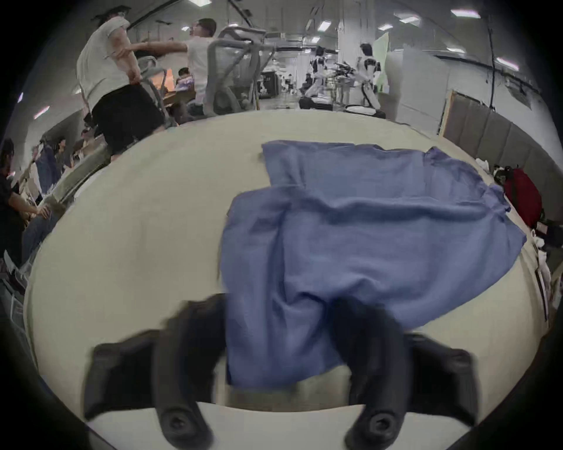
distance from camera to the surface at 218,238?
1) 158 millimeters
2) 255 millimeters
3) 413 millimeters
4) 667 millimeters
1)
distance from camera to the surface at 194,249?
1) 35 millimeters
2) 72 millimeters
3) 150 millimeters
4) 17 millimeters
3)
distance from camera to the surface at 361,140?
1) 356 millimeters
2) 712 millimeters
1)
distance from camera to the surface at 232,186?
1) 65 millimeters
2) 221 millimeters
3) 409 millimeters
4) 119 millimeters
2)
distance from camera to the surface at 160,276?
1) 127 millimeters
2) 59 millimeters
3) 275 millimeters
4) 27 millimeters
1)
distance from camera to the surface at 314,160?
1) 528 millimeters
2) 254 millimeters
2)
